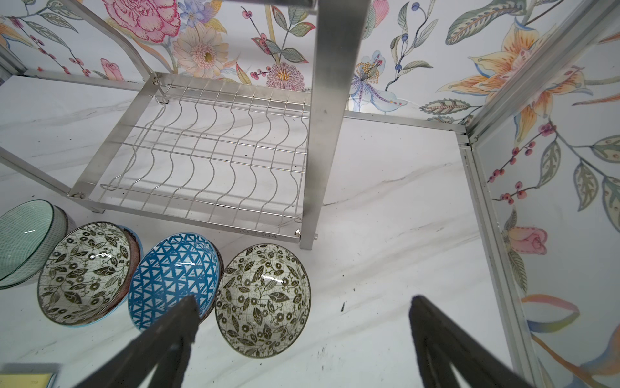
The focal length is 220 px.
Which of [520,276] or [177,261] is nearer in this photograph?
[177,261]

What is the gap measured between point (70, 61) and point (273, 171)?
0.62 m

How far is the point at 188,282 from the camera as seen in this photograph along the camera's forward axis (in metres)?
0.30

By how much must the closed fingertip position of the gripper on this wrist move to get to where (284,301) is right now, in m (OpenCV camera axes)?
(-0.023, 0.105, 0.210)

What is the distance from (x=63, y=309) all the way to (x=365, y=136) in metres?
0.55

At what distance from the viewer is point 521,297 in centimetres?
37.8

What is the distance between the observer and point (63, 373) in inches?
11.42

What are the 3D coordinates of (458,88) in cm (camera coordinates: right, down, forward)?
(34.0, -19.1, 46.7)

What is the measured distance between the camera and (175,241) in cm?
30.7

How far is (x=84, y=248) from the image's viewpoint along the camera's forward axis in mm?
321

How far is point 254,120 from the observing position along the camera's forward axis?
492mm

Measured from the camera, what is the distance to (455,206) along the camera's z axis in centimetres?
40.8

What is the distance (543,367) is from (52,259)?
0.73 m

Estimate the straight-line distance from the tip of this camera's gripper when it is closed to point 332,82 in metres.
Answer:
0.10

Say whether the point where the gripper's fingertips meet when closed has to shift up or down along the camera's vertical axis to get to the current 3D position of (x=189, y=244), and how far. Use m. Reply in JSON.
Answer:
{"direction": "down", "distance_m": 0.031}

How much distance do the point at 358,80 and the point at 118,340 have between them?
0.61m

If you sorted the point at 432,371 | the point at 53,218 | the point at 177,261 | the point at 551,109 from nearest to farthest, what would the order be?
the point at 432,371 < the point at 177,261 < the point at 53,218 < the point at 551,109

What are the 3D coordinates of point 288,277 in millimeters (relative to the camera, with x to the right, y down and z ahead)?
(-19, 127, 313)

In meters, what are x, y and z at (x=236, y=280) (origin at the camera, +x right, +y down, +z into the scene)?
(-0.089, 0.123, 0.295)

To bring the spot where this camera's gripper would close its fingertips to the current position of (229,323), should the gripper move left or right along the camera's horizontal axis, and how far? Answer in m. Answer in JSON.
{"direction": "left", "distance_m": 0.087}

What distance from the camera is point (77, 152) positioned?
0.45 metres

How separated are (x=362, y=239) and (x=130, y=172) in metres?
0.46

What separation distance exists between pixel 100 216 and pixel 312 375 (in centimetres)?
43.2

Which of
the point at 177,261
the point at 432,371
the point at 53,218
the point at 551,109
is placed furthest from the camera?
the point at 551,109

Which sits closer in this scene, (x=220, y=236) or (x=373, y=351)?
(x=373, y=351)

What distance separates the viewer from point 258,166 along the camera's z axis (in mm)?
428

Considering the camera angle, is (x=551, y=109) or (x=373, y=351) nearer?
(x=373, y=351)
